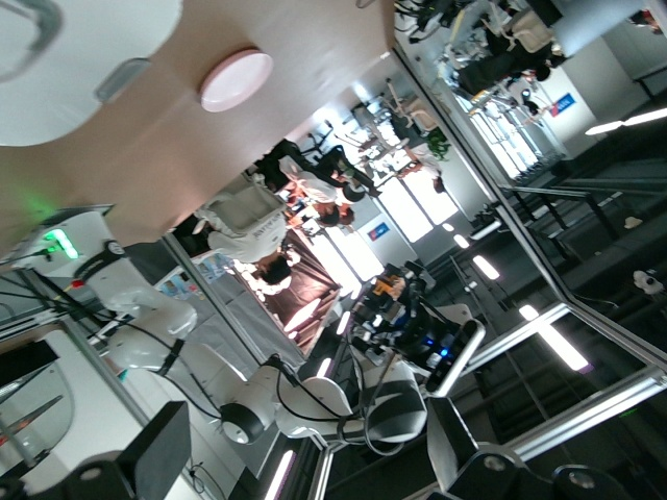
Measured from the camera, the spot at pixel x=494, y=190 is 1.464 m away.
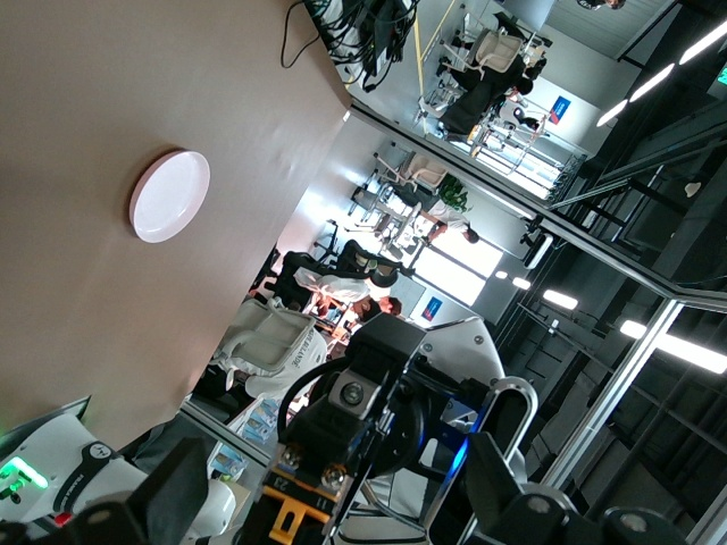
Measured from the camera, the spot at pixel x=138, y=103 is 0.625 m away.
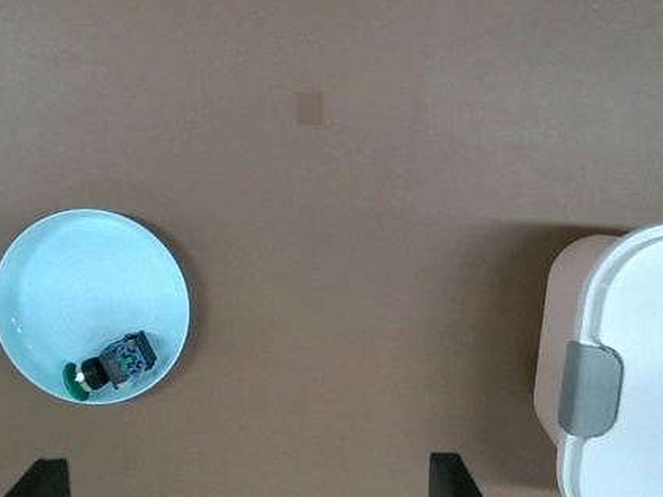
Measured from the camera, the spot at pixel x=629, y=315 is 0.426 m away.
